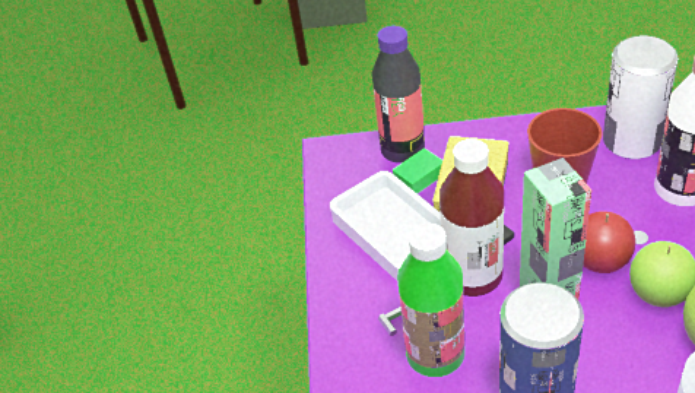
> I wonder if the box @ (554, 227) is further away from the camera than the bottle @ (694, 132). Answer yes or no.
No
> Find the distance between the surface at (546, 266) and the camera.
75.5 centimetres
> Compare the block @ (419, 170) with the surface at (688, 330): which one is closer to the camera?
The surface at (688, 330)
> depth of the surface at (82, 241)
231.3 centimetres
